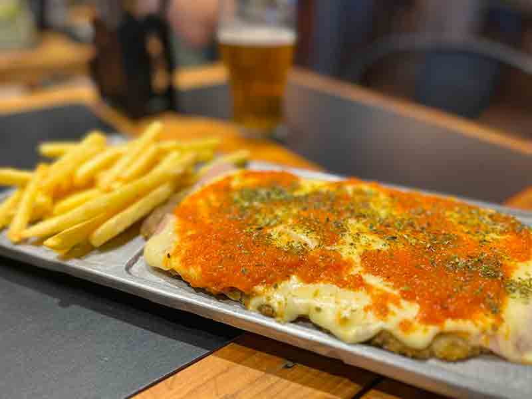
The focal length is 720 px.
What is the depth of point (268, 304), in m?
0.458
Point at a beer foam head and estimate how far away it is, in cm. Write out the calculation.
Location: (256, 36)
Edge pixels: (217, 35), (294, 36)
Size in the image = √((294 − 217)² + (36 − 35)²) = 77 px
Real size ≈ 7.9 cm
Depth = focal length × real size ÷ size in the image = 720 × 7.9 ÷ 77 = 73.9 cm
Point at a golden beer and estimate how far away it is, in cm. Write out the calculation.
Location: (257, 73)
Edge pixels: (256, 28), (260, 134)
Size in the image = √((260 − 256)² + (134 − 28)²) = 106 px
Real size ≈ 11.1 cm
Depth = focal length × real size ÷ size in the image = 720 × 11.1 ÷ 106 = 75.4 cm
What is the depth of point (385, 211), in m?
0.518
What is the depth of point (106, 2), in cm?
75.2
